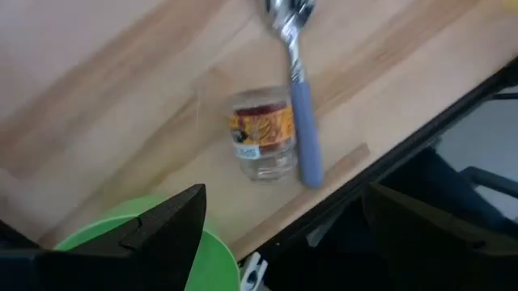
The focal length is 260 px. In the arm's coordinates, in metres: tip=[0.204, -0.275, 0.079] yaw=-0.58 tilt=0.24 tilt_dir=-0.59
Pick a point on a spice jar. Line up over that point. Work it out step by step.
Spice jar: at (261, 115)
Where the gripper would land: (256, 148)
Offset right in the image ≈ 0.003 m
Offset up in the image ≈ 0.020 m
Image right, in the arm's axes = (cos(yaw), sin(yaw)) = (cos(-0.58), sin(-0.58)) = (0.836, -0.548)
Image up, in the arm's axes = (-sin(yaw), cos(yaw)) = (0.548, 0.836)
Move = offset right · image right + offset up · image up = 0.003 · (0.836, -0.548) + 0.020 · (0.548, 0.836) = (0.013, 0.015) m
Goal = tip + move = (0.204, -0.275) + (0.013, 0.015) = (0.217, -0.260) m
Distance to move = √(0.013² + 0.015²) = 0.01985 m
Lined up before moving (within 0.02 m)? 0.01985 < 0.02, so yes
